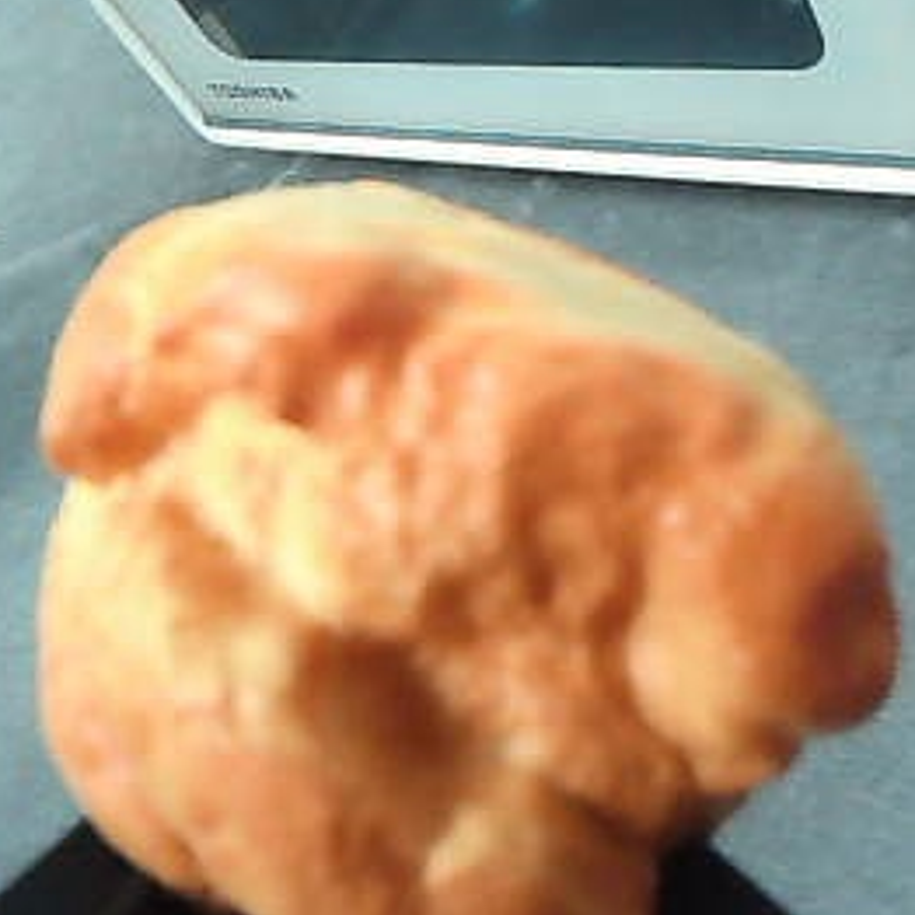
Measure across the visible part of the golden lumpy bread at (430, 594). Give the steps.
True size ≈ 4.5 cm
Edge pixels: (62, 339), (727, 801)
Size in the image = √((727 - 62)² + (801 - 339)²) = 810 px
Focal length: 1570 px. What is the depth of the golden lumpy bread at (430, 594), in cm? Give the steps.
Distance from the camera = focal length × true size / size in the image = 1570 × 4.5 / 810 = 8.7 cm
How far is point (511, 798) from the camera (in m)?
0.083
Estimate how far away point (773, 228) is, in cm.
46.4
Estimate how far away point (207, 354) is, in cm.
8.6
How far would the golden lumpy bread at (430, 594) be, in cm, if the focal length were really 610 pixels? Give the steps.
Distance from the camera = focal length × true size / size in the image = 610 × 4.5 / 810 = 3.4 cm
